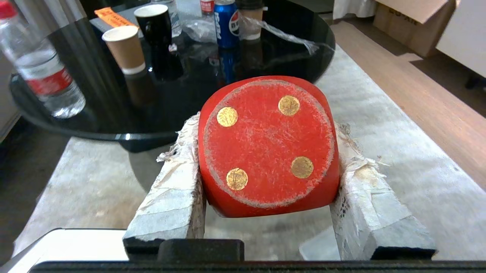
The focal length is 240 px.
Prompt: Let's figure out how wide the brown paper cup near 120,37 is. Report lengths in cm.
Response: 6.8

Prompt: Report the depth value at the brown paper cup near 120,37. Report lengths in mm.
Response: 557

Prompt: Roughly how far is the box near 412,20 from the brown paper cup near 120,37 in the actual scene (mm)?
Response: 1654

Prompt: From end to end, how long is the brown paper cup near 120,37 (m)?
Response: 0.114

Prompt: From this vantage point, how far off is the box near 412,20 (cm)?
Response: 144.7

